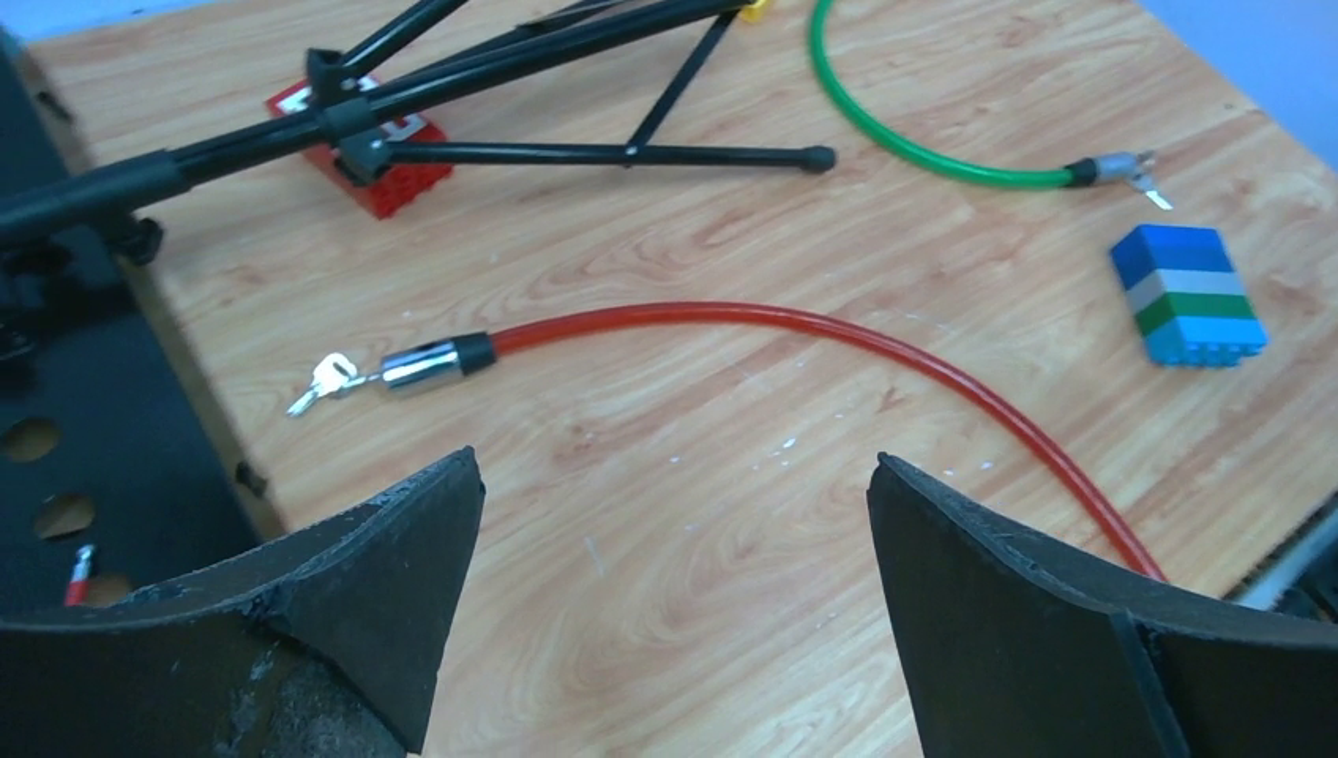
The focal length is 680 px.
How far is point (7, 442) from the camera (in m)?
0.306
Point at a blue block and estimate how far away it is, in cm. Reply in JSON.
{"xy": [1187, 248], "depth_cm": 48.1}
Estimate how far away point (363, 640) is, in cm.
9.3
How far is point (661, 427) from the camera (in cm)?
40.2
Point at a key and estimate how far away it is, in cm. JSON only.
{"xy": [336, 371], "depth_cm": 38.6}
